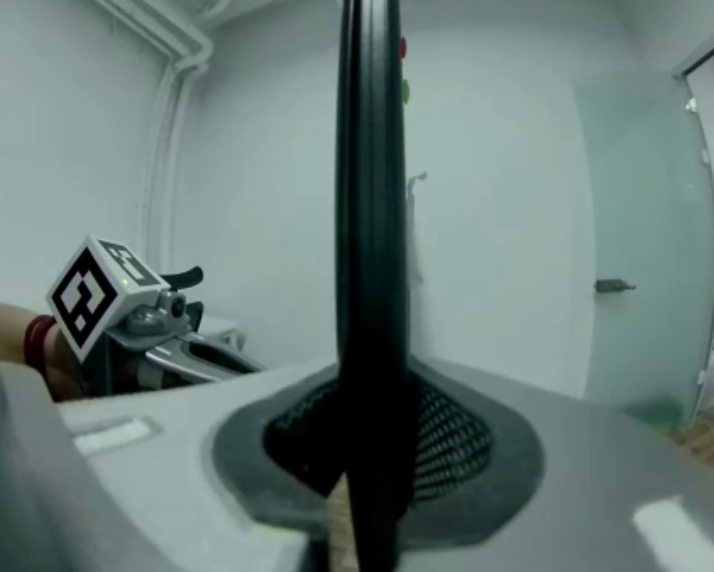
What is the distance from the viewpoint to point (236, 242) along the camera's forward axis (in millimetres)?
1806

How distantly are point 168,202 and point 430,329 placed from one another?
6.828 feet

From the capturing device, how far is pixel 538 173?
1150 millimetres

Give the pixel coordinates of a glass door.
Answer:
[638, 251]

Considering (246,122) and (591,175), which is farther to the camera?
(246,122)

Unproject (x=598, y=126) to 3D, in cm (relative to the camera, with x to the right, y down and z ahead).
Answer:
(145.2, -88.5, 93.5)

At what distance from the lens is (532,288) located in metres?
1.28

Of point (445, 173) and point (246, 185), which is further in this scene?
point (246, 185)

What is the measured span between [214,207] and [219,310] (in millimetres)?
802

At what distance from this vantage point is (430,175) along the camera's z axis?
1340 mm

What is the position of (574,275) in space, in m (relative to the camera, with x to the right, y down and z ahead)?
(1.240, -0.003, 1.185)

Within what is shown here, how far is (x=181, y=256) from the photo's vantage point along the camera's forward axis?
1.91 meters

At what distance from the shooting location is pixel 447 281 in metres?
1.42

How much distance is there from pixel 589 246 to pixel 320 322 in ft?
5.65

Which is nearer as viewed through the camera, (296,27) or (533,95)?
(533,95)

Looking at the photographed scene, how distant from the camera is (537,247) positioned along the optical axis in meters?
1.23

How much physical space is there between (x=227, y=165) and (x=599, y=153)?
101.62 inches

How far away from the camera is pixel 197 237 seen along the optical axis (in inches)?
75.54
